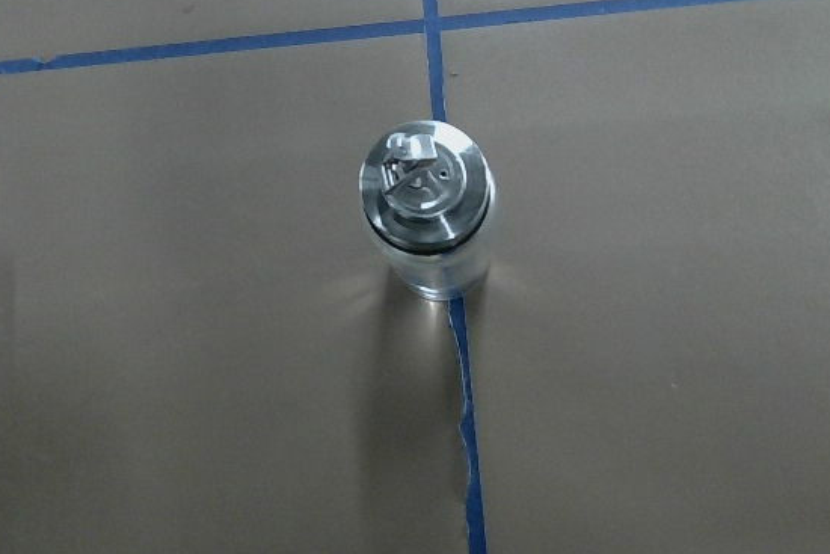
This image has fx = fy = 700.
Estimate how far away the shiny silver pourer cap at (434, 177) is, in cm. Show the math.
Real size ≈ 5.2 cm
Endpoints: (378, 233), (471, 141)
Apparent size = √((471 - 378)² + (233 - 141)²) = 131 px
Depth = focal length × real size / apparent size = 700 × 5.2 / 131 = 27.8 cm
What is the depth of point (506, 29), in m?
0.47
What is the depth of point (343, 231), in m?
0.44
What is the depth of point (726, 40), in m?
0.46
